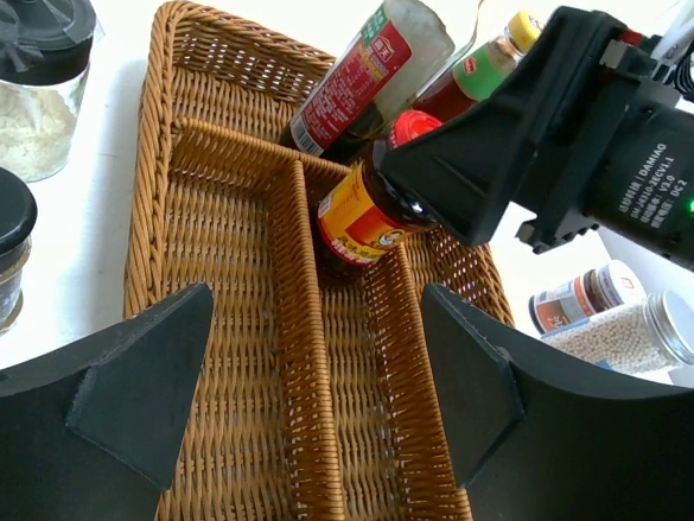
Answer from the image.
Estimate how far the small bottle @ (476, 75) sits to the left or right of the gripper tips. (Unit: centimetres) Digits only. Count right as positive.
11.5
how far do I still have to push forward to be even with the tall bottle @ (424, 21)
(Unit: centimetres) Digits only.
20.4
Should the TCP slide left or right to align with the tall bottle @ (424, 21)?
right
What forward distance along the tool axis separates the fingertips from the small bottle @ (476, 75), in centimetres? Digits only.
23.6
